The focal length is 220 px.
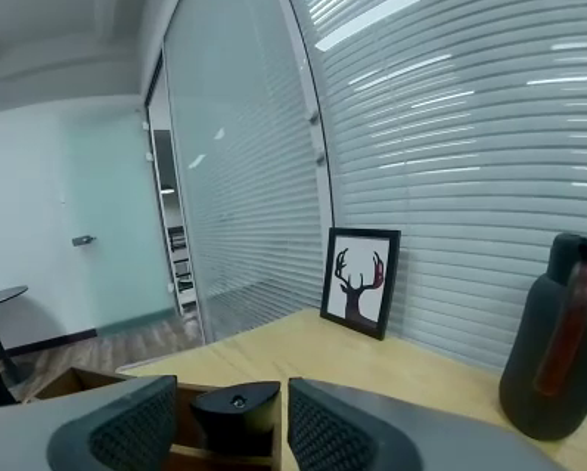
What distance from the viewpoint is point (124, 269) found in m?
1.803

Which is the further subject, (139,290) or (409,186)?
(139,290)

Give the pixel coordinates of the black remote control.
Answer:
(236, 417)

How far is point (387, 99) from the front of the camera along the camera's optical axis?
413 mm

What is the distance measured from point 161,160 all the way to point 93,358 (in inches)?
82.91

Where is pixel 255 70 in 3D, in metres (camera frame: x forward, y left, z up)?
(0.639, 0.090, 0.527)

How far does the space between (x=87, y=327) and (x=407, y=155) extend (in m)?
2.730

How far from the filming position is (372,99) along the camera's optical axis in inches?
17.04

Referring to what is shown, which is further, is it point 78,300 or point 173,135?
point 78,300

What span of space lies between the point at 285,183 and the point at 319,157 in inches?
5.58

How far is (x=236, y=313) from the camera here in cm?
100.3

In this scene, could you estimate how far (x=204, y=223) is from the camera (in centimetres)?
111.2

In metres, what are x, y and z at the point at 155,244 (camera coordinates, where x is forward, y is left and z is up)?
(2.040, 1.430, -0.059)

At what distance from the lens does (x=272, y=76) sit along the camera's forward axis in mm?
599

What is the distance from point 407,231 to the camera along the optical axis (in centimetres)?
43.0

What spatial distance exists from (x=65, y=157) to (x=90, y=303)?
150.7 cm

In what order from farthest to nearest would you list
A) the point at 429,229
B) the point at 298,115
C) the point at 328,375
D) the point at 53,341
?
1. the point at 53,341
2. the point at 298,115
3. the point at 429,229
4. the point at 328,375

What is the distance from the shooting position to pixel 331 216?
545mm
